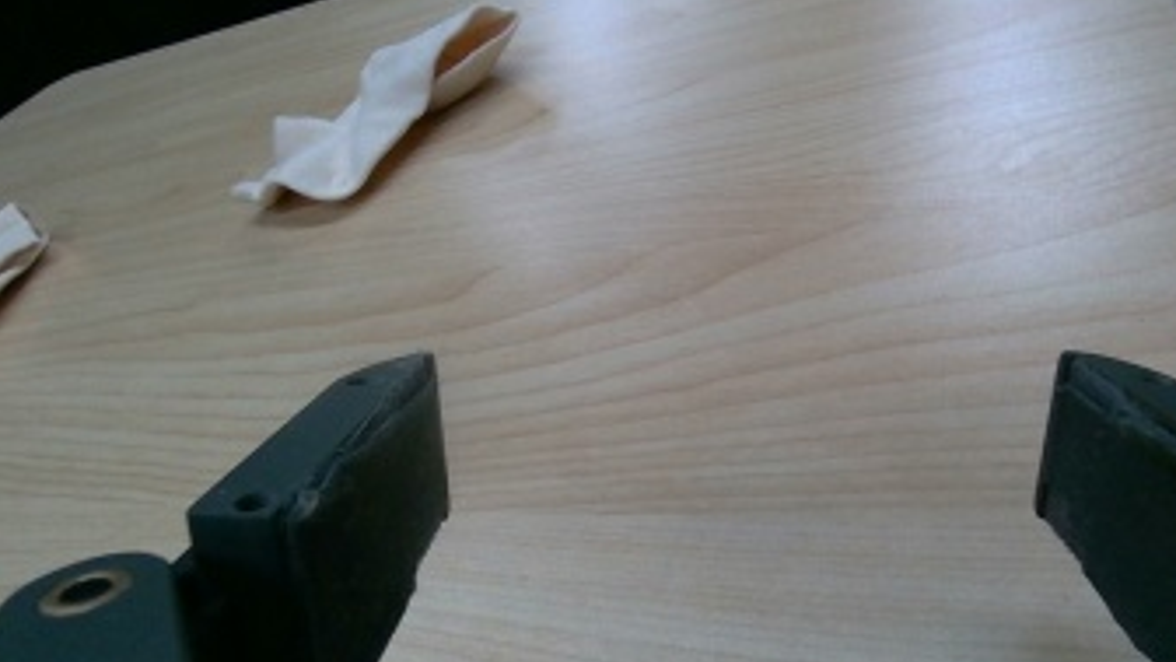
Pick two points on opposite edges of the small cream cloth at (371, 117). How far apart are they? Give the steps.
Physical span ≈ 13.2 cm
Edges: (250, 198), (515, 22)
Apparent span = √((515 − 250)² + (198 − 22)²) = 318 px
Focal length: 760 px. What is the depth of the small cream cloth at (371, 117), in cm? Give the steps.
Distance from the camera = focal length × physical span ÷ apparent span = 760 × 13.2 ÷ 318 = 31.5 cm
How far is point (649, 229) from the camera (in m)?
0.224
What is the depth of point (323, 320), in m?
0.247
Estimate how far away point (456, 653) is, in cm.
14.7
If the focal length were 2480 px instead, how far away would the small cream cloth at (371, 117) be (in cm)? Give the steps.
Distance from the camera = focal length × physical span ÷ apparent span = 2480 × 13.2 ÷ 318 = 102.9 cm
